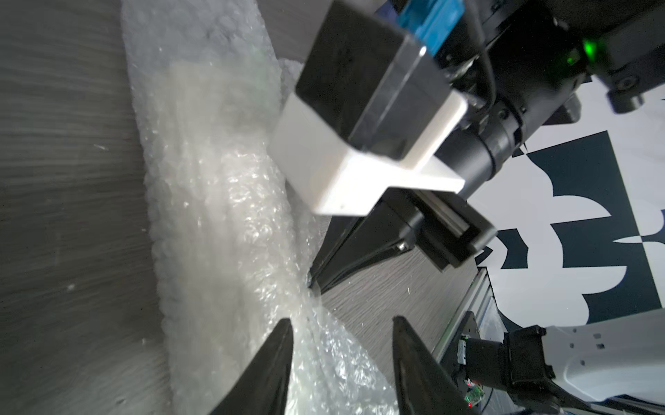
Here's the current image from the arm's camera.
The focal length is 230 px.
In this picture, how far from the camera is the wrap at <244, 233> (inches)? Looks like 4.7 inches.
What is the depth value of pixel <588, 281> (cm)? 53.7 centimetres.
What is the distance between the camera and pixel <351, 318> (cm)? Roughly 24.5 centimetres from the viewpoint.
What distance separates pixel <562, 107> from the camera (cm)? The camera is 14.7 centimetres from pixel <562, 107>.
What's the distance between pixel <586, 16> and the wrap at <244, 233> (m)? Around 0.181 metres, point to point.
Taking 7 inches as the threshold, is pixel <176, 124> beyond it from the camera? No.
